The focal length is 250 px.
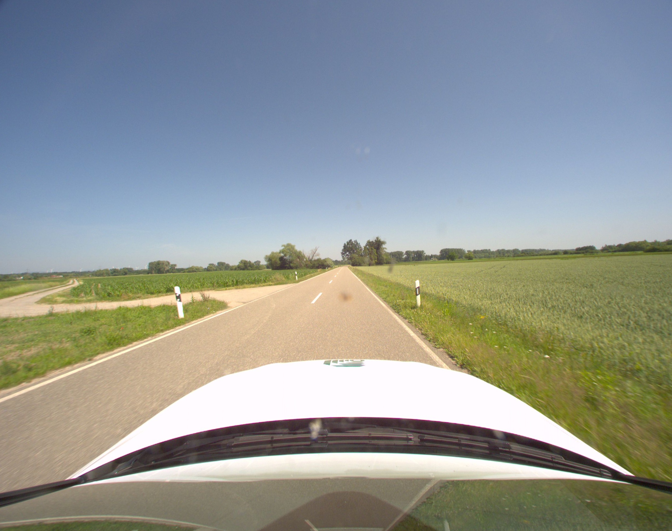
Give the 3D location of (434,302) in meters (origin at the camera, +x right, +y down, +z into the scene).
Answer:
(3.05, 1.23, 8.20)

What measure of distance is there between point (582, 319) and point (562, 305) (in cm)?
117

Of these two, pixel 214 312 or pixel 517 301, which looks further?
pixel 214 312

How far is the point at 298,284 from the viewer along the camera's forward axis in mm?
21045

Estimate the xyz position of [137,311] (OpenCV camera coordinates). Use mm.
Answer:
(-9147, 2079, 11292)

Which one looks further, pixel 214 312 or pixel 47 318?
pixel 47 318

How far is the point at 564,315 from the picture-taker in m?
6.03

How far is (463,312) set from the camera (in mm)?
6535

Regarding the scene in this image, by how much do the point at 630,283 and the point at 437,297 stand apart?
410 inches

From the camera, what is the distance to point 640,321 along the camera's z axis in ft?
15.9

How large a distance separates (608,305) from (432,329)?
5.08 metres

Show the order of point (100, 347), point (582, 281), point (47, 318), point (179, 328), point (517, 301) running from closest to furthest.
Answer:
point (100, 347)
point (179, 328)
point (517, 301)
point (47, 318)
point (582, 281)

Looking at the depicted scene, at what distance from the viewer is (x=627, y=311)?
5614 millimetres

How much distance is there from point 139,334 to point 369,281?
51.3ft

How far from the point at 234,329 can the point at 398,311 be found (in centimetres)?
479

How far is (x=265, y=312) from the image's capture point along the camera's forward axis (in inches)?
333

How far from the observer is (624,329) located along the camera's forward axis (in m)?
4.85

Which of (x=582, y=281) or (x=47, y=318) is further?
(x=582, y=281)

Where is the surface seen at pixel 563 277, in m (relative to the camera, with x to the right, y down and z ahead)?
(14.72, 0.86, 16.63)

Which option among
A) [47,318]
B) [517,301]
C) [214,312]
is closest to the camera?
[517,301]

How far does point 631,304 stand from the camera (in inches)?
255

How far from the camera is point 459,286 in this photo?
1254cm

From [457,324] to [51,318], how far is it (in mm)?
14986
